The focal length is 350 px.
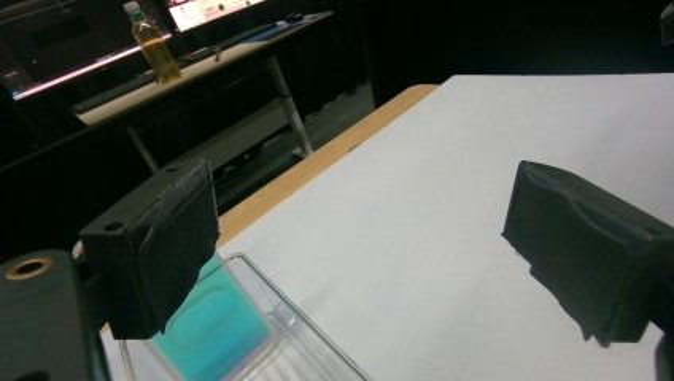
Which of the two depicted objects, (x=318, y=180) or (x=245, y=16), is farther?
(x=245, y=16)

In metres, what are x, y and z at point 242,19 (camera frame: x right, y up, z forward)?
(-0.461, 0.837, 1.679)

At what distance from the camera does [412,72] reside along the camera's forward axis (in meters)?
1.419

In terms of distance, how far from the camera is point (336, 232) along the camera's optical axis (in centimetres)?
37.5

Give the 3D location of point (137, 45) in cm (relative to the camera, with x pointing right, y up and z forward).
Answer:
(-78.0, 57.0, 134.0)

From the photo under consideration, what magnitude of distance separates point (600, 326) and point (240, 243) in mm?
380

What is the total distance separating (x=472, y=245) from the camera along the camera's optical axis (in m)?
0.304

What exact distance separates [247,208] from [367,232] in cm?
21.6

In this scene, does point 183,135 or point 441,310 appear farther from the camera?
point 183,135

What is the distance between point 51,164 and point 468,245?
963mm

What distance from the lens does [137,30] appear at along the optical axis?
1039 millimetres

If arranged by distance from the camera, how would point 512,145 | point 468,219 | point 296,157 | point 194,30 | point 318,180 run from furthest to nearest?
point 296,157 → point 194,30 → point 318,180 → point 512,145 → point 468,219

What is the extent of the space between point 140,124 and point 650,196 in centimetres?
160.7

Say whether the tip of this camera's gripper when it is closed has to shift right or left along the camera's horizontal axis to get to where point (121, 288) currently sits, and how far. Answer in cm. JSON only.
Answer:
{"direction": "left", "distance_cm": 5.3}

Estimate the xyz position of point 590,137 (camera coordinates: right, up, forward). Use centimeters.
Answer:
(28.0, 5.9, 37.7)

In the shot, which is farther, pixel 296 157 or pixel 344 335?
pixel 296 157

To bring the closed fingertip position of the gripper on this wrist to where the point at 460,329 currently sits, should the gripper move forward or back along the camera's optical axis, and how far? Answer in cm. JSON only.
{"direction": "forward", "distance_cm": 13.3}

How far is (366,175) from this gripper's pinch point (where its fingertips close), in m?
0.340

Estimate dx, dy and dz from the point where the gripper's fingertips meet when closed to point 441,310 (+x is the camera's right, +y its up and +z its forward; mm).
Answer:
(70, -89, 150)

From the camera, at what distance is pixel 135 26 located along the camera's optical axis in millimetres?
1033

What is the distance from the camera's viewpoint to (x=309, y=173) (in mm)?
532

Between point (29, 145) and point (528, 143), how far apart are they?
1.454m

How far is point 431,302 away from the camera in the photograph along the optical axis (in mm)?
270

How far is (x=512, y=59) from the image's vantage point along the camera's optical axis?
1.015m

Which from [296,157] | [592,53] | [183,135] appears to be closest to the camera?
[592,53]

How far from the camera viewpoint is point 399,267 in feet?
1.012

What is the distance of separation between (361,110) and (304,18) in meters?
0.937
